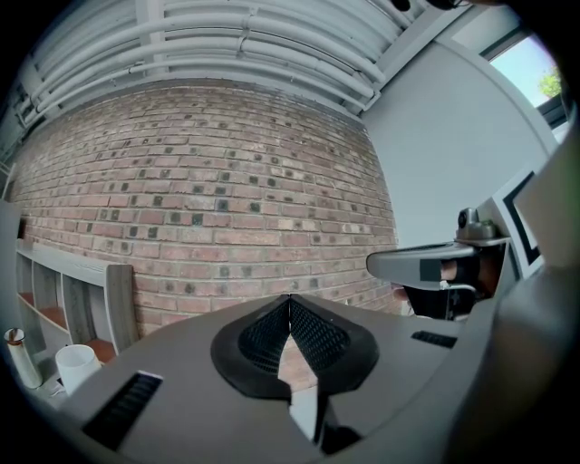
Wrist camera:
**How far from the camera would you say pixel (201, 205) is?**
43.5cm

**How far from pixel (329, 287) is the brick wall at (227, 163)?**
67.1cm

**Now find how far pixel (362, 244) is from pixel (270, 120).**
82.8cm

